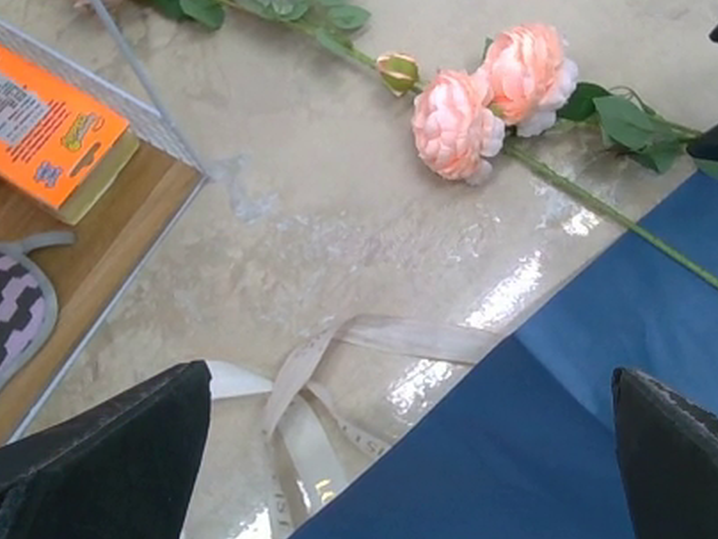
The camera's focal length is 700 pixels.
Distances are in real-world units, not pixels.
> How far is point (674, 24) located from point (676, 306)? Roughly is fine.
approx 0.23 meters
> distance from point (27, 456) to point (64, 180)? Roughly is fine.
Best guess: 0.38 meters.
> Which is closer to the camera if you compare point (166, 470) and point (324, 479)?
Point (166, 470) is closer to the camera.
> Please tell me the depth of point (445, 257) as seen from the camera. Roughly is fine.
Its depth is about 0.47 meters.
> hey which is further back, point (64, 180) or point (27, 456)
point (64, 180)
> distance camera point (676, 306)
Roughly is fine.
Around 0.45 meters.
> What's the depth of point (674, 24) in this frame? Roughly is fine.
The camera is 0.52 meters from point (674, 24).
> How far is point (166, 470) to point (324, 479)? Roughly is fine.
roughly 0.32 meters
